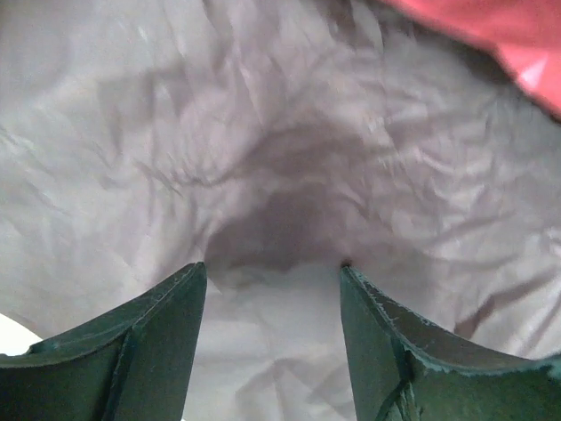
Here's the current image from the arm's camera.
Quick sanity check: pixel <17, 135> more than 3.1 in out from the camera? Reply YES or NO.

YES

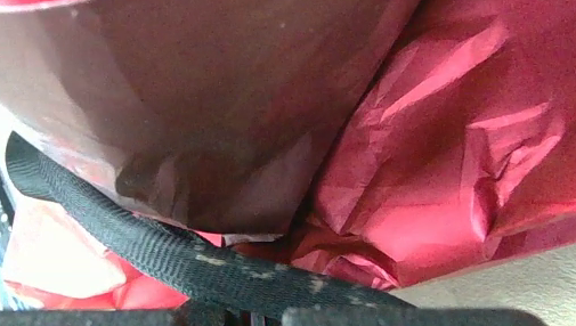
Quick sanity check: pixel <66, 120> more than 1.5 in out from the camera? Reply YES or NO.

YES

